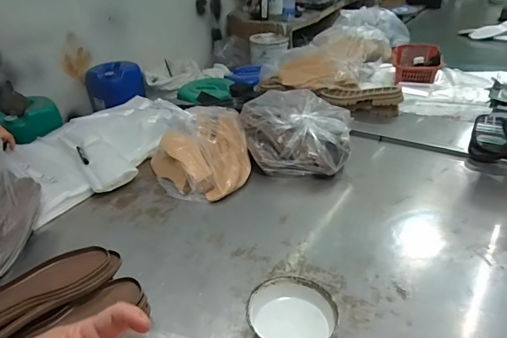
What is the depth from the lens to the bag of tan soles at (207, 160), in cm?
112.2
